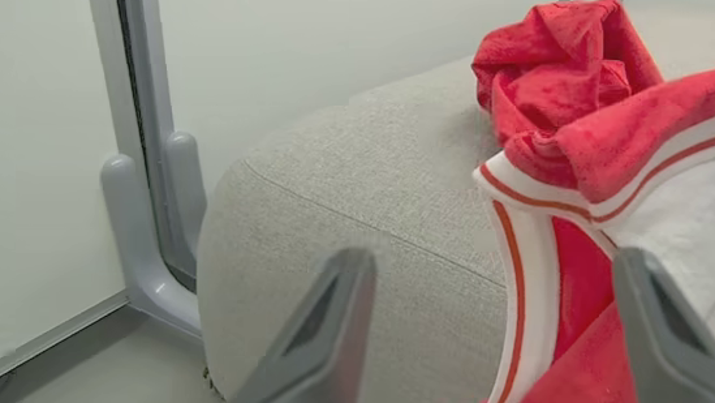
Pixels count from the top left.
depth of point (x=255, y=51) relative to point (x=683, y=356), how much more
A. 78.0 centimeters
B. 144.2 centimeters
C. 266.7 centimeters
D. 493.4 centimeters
A
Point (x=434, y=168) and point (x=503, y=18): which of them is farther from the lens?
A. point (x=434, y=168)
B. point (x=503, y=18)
B
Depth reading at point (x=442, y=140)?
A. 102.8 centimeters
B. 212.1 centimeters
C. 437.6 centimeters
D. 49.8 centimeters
D
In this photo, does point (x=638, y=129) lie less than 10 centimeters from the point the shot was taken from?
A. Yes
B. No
B
